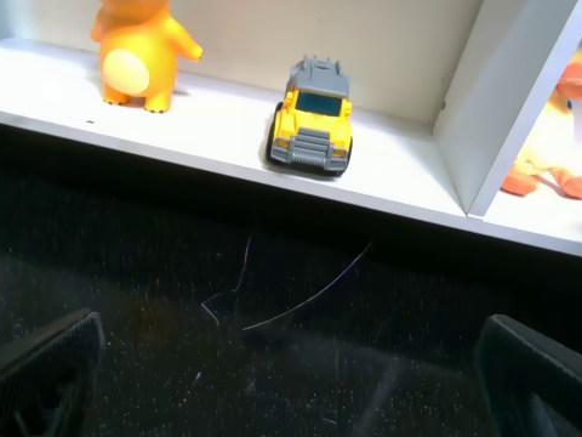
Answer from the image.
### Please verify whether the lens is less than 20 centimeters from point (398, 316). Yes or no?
No.

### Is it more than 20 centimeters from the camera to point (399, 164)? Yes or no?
Yes.

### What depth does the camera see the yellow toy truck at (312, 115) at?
28.1 centimeters.

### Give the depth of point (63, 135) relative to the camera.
30.5 centimeters.

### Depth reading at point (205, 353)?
26.9 centimeters.

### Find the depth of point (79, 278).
30.2 centimeters.

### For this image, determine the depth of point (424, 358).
30.3 centimeters.

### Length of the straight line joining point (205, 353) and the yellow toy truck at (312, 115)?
18.3 centimeters.

